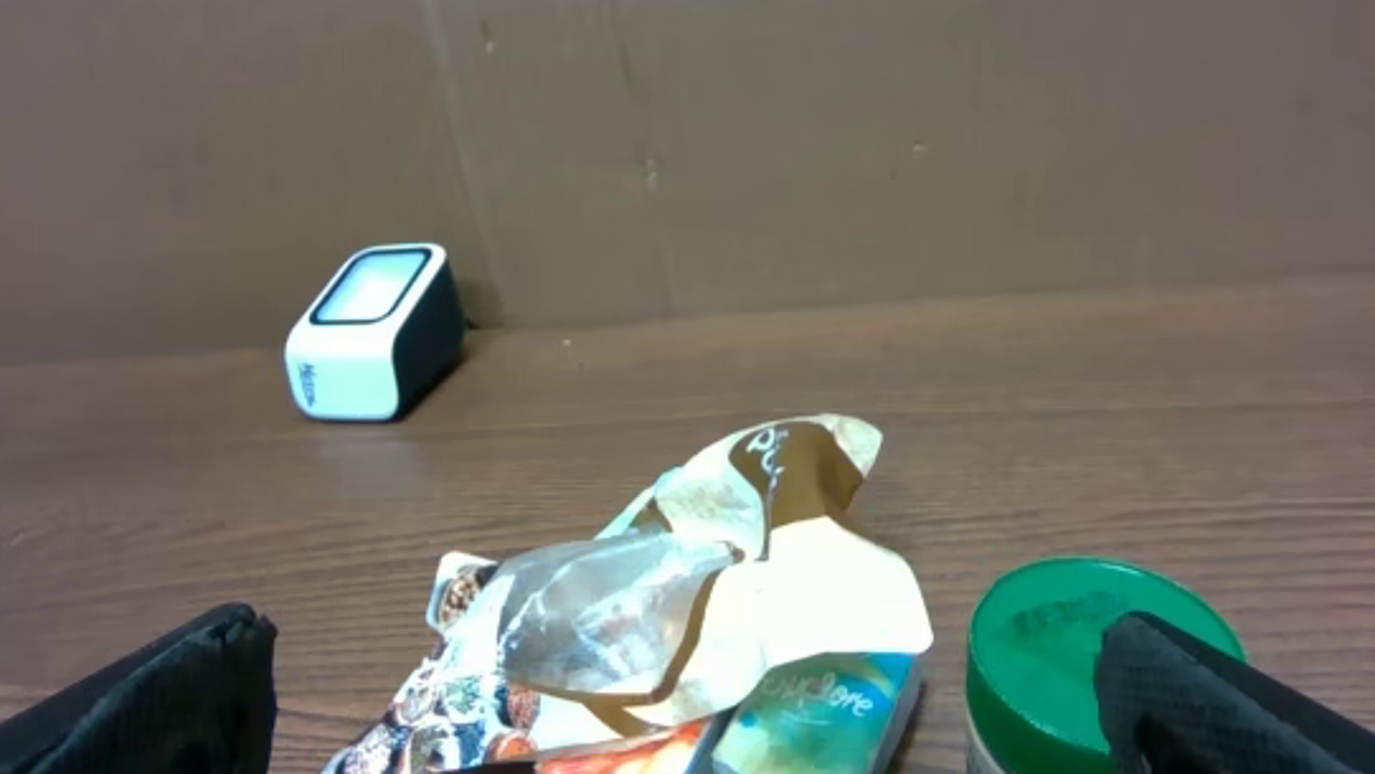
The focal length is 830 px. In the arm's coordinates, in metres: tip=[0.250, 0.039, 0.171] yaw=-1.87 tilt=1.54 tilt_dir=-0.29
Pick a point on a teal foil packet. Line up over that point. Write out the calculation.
Teal foil packet: at (818, 729)
Going straight down, the gripper lands: below the image
Error right in the image ≈ 0.012 m
Error up in the image ≈ 0.111 m
Image right, in the arm's axes = (cos(yaw), sin(yaw)) = (cos(-1.87), sin(-1.87)) = (-0.295, -0.956)
Image up, in the arm's axes = (-sin(yaw), cos(yaw)) = (0.956, -0.295)
Move = error right × image right + error up × image up = 0.012 × (-0.295, -0.956) + 0.111 × (0.956, -0.295) = (0.103, -0.044) m
Goal = tip + move = (0.250, 0.039) + (0.103, -0.044) = (0.353, -0.005) m
Distance to move = √(0.103² + (-0.044)²) = 0.112 m
Already lined up (within 0.02 m)? 0.112 ≥ 0.02, so no
